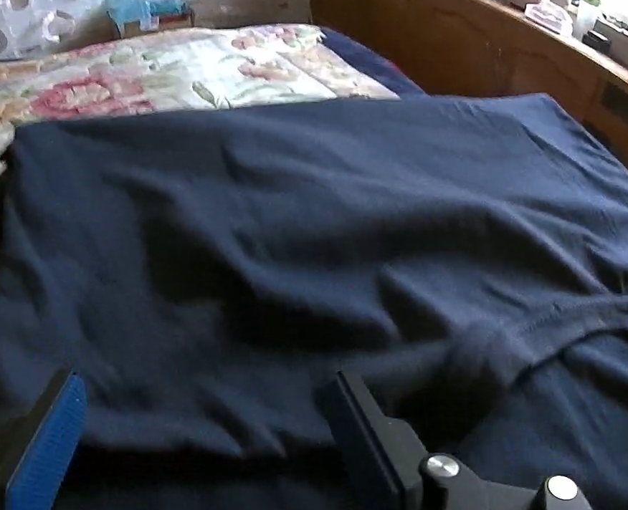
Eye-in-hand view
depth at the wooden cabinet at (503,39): 50 inches.
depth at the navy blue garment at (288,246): 8 inches.
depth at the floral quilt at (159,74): 37 inches.
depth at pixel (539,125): 14 inches.
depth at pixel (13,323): 5 inches.
